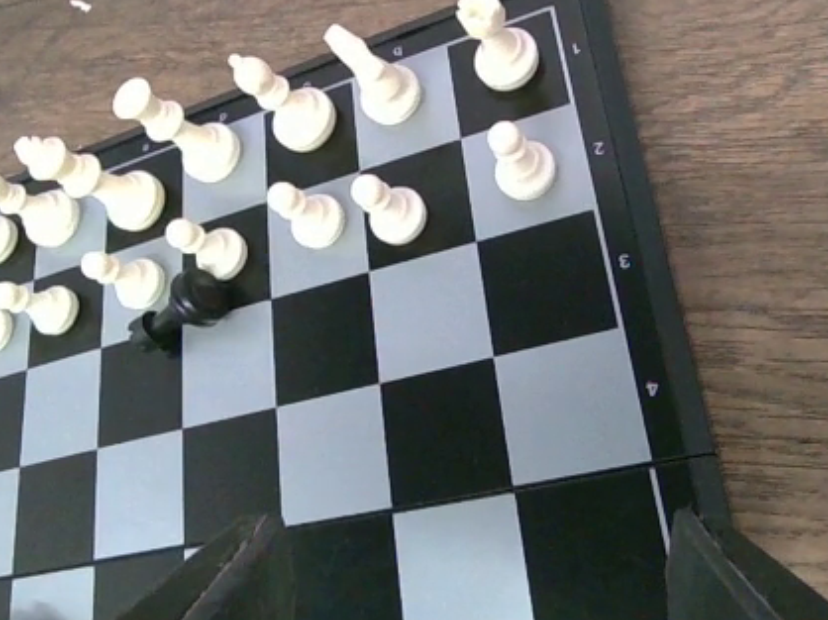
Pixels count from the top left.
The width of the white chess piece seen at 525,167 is 1.4 centimeters.
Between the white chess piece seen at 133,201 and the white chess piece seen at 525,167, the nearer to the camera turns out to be the white chess piece seen at 525,167.
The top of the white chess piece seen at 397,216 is 4.0 centimeters above the tabletop.
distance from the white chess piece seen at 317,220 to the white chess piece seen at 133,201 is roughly 7.0 centimeters
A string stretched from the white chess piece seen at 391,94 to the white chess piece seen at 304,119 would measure 2.9 centimeters.
